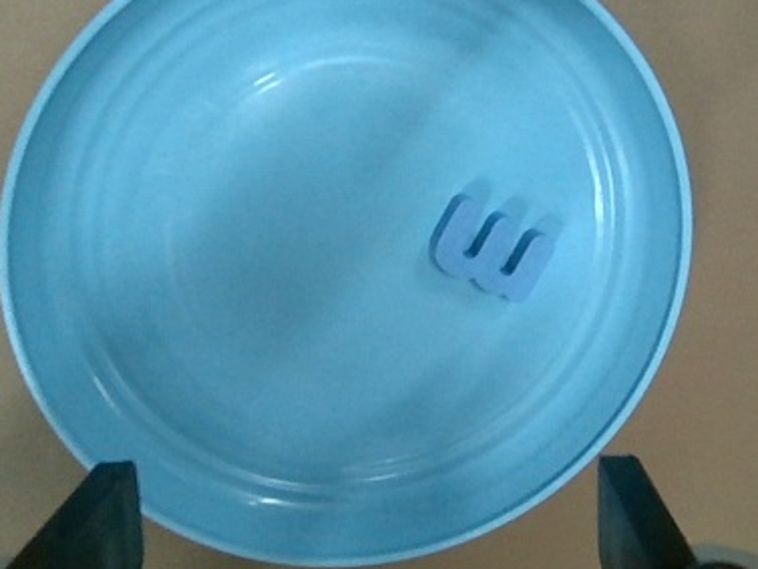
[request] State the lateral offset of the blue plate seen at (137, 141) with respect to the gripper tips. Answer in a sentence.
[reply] To line the gripper up with the blue plate seen at (137, 141), it needs to move 7cm left.
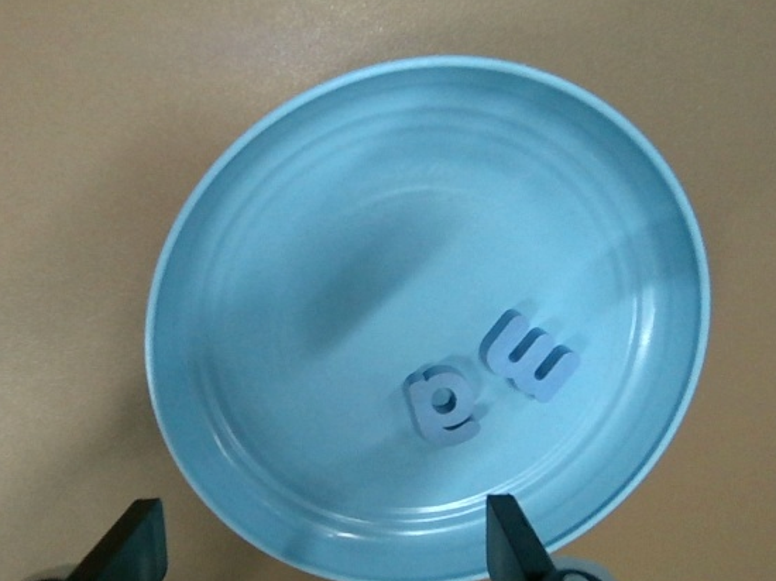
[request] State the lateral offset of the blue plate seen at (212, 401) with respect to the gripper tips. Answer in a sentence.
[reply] To line the gripper up with the blue plate seen at (212, 401), it needs to move 4cm left.
